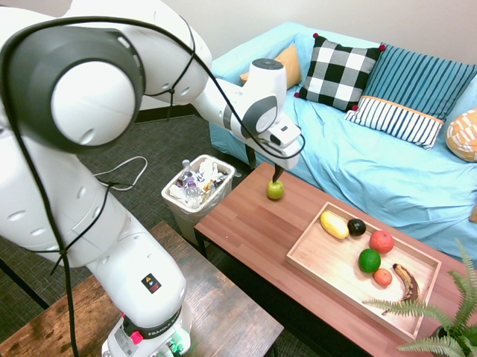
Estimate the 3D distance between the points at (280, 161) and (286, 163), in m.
0.02
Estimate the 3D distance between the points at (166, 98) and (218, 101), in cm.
21.5
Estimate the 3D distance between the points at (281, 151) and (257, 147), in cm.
8.6
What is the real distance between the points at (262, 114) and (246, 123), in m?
0.04
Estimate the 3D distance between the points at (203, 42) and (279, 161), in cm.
42.4
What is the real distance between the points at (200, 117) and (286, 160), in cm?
23.5
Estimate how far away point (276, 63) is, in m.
0.60
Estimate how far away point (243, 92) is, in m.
0.59
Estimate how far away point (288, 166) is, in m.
0.74
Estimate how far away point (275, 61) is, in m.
0.61
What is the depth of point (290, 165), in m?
0.73
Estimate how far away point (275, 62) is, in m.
0.61
